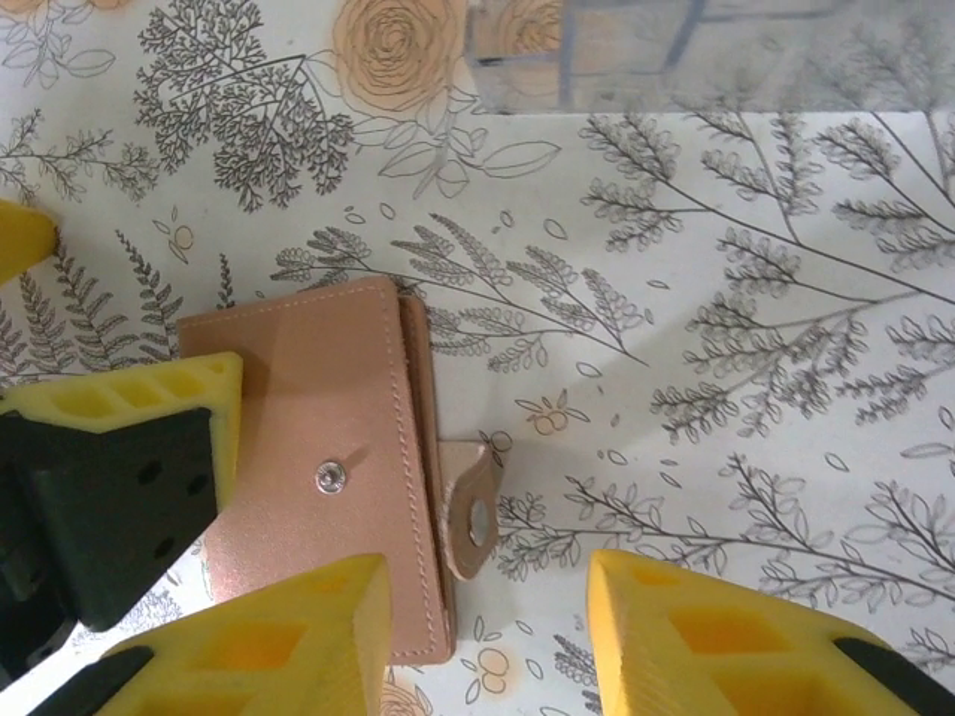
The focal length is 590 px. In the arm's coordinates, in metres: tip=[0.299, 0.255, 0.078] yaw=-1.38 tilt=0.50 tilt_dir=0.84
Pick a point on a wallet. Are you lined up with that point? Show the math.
Wallet: pixel (346, 473)
Going straight down, the gripper lands at: (562, 480)
Error right in the image ≈ -0.058 m
Error up in the image ≈ 0.002 m
Image right, in the arm's axes = (cos(yaw), sin(yaw)) = (cos(-1.38), sin(-1.38)) = (0.190, -0.982)
Image up, in the arm's axes = (-sin(yaw), cos(yaw)) = (0.982, 0.190)
Move = error right · image right + error up · image up = -0.058 · (0.190, -0.982) + 0.002 · (0.982, 0.190) = (-0.009, 0.057) m
New position = tip + move = (0.299, 0.255) + (-0.009, 0.057) = (0.290, 0.312) m
Length of the move = √((-0.009)² + 0.057²) = 0.058 m
Lined up (within 0.02 m)? 0.058 ≥ 0.02, so no
